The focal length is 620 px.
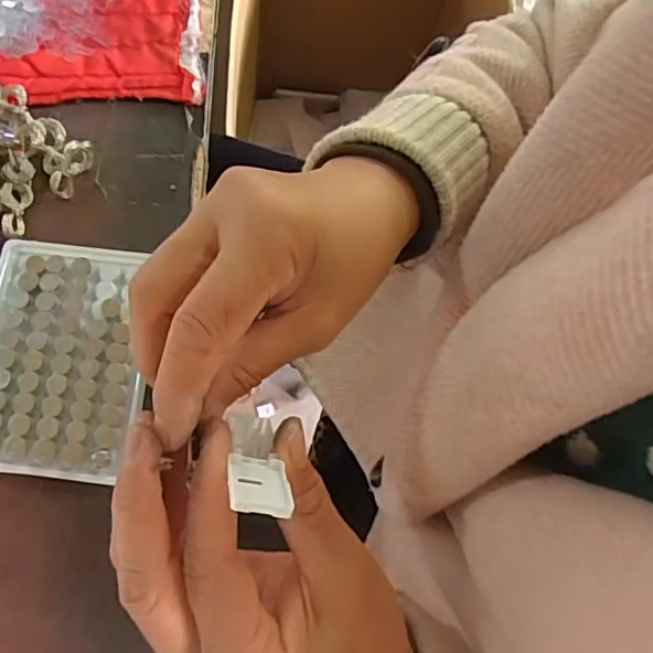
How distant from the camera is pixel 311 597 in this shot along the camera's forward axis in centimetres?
22.2

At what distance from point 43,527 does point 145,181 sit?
0.713ft

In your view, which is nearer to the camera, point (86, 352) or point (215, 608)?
point (215, 608)

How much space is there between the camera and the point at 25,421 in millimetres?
318

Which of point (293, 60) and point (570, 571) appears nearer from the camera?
point (570, 571)

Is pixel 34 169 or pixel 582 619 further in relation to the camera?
pixel 34 169

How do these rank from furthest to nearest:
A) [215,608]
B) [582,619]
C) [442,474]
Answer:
[442,474], [582,619], [215,608]

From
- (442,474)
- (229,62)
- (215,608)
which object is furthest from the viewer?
(229,62)

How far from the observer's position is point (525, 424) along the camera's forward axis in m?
0.233

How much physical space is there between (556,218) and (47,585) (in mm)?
304

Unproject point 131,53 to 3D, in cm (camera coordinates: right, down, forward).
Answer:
(-13.8, -19.4, 41.0)

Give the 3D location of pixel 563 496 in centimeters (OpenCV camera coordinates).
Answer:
(8.3, 6.0, 24.5)

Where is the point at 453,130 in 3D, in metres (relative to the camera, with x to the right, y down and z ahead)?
(0.055, -0.088, 0.281)

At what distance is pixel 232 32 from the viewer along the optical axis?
1008 mm

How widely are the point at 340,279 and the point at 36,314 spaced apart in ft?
0.665

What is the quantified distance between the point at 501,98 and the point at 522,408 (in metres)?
0.158

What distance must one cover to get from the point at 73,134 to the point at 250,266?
0.273 meters

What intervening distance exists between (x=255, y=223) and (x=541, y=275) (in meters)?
0.103

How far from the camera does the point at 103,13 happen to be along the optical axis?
0.419 meters

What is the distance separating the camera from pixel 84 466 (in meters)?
0.320

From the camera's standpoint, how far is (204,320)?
19.4 centimetres

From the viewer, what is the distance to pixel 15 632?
0.313 meters

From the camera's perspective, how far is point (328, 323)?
23.0 centimetres
